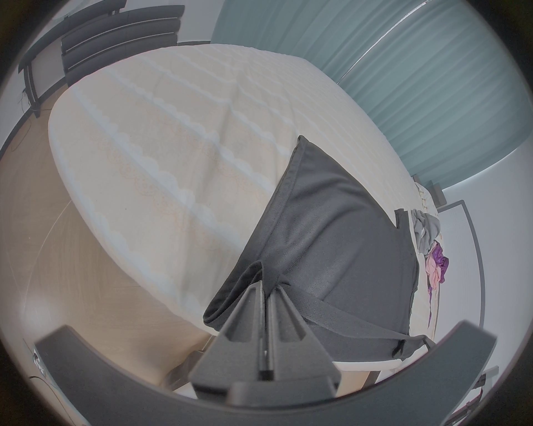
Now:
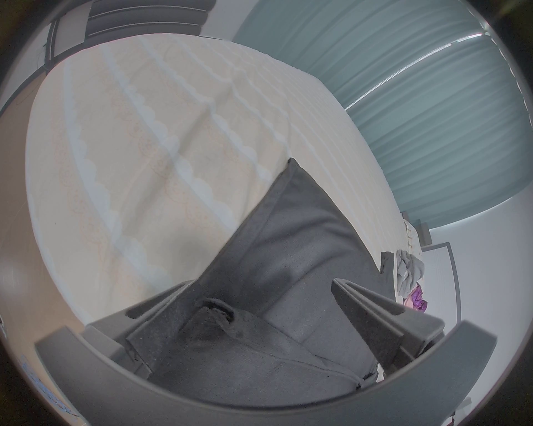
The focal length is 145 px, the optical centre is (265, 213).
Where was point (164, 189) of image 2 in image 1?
[217, 169]
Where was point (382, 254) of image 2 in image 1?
[396, 211]
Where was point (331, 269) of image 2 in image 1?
[349, 220]
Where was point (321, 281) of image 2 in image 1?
[342, 229]
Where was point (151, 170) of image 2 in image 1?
[204, 156]
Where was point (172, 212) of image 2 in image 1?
[227, 184]
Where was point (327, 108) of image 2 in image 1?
[320, 86]
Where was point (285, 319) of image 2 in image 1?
[322, 257]
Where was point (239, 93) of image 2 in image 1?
[245, 90]
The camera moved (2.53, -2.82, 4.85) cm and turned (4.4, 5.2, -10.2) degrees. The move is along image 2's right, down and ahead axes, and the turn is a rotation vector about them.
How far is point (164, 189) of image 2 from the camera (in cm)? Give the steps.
Same point in image 1: (217, 169)
Lens distortion: too large to triangulate
Estimated depth ~ 10.6 cm
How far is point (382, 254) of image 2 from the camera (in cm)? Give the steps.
Same point in image 1: (396, 211)
Lens distortion: too large to triangulate
Estimated depth ~ 36.2 cm
